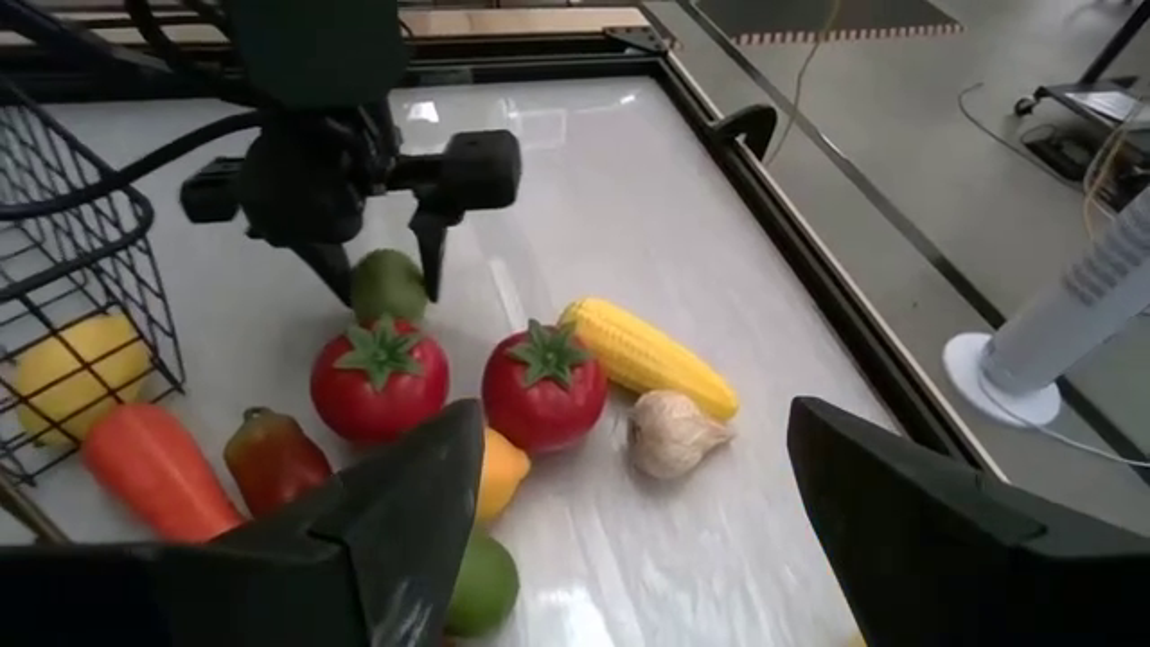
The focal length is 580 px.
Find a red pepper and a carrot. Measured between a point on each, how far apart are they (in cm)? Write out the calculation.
Red pepper: at (272, 457), depth ~ 28.8 cm
Carrot: at (155, 471), depth ~ 27.6 cm
Difference across the image ~ 5.0 cm
Depth difference = 28.8 - 27.6 = 1.2 cm
Distance = sqrt(difference across the image**2 + depth difference**2) = sqrt(5.0**2 + 1.2**2) = 5.1 cm
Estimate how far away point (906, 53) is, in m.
2.930
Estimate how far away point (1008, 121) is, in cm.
257.1
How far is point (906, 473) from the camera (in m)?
0.073
